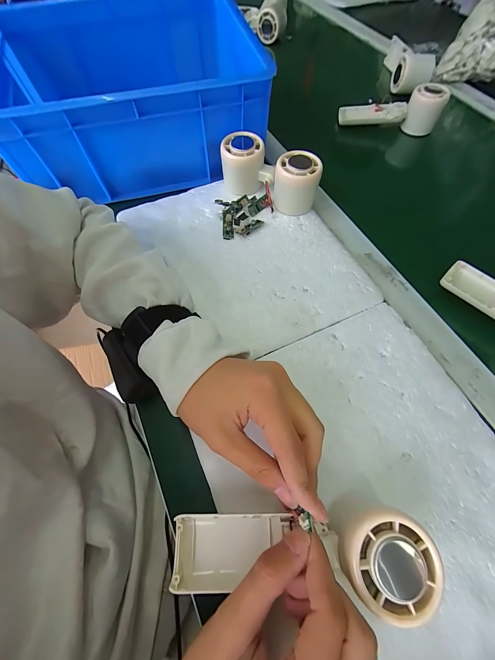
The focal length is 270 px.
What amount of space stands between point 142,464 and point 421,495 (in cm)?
29.7

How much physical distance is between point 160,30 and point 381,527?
26.22 inches

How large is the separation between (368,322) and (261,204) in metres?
0.208

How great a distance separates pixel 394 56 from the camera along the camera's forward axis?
561 millimetres

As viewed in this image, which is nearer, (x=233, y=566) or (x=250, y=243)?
(x=233, y=566)

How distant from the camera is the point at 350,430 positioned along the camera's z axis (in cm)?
24.1

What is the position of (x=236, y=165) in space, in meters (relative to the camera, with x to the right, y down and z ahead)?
(-0.013, -0.207, 0.338)

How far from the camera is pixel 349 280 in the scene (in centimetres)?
31.2

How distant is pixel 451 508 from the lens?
0.217m

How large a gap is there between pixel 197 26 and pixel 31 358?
21.11 inches

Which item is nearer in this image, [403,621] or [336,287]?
[403,621]

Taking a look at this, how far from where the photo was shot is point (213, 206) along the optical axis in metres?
0.361

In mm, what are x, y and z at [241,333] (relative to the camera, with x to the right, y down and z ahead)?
(-7, 4, 284)

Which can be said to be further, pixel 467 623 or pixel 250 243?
pixel 250 243

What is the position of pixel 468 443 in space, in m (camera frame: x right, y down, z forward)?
(0.197, 0.101, 0.239)

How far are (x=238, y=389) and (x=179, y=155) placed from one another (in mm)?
358

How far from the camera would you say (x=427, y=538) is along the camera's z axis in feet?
0.533

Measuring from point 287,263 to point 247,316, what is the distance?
8.8 centimetres

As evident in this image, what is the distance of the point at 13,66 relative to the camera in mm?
376

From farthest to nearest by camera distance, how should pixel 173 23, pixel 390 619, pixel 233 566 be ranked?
pixel 173 23, pixel 233 566, pixel 390 619

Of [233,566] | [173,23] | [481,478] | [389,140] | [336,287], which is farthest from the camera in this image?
[389,140]

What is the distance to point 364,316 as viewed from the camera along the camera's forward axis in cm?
29.3

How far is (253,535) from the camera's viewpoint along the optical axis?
192 mm
